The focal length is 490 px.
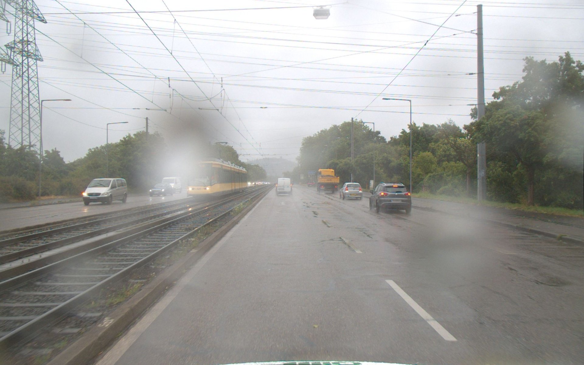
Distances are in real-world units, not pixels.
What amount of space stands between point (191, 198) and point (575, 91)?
29914 millimetres

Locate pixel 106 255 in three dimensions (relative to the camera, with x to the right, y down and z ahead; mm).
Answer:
(-4308, 1632, 11088)

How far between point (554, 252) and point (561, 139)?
13085 millimetres

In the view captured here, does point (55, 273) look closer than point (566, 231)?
Yes

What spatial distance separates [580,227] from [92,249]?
13.8 metres

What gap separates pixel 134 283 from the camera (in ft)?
24.4

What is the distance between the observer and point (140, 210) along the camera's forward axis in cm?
2698

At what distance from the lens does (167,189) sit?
5786 centimetres

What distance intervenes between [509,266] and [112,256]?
324 inches

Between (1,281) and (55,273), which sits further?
(55,273)

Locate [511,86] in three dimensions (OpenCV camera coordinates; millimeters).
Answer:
(14829, -6115, 33929)

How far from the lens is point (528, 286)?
729 centimetres

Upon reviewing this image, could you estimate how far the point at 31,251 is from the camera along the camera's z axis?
440 inches

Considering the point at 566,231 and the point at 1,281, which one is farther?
the point at 566,231

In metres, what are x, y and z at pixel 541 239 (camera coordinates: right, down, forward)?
(6.61, 1.54, 13.25)

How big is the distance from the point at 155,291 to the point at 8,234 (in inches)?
409

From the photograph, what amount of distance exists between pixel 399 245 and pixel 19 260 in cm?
845

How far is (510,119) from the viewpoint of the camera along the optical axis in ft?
73.3

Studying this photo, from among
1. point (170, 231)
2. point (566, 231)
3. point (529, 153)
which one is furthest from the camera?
point (529, 153)

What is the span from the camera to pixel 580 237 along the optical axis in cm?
1267

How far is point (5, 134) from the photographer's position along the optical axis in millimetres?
48112

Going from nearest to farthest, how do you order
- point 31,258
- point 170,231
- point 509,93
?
point 31,258 → point 170,231 → point 509,93

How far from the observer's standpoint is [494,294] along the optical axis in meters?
6.75
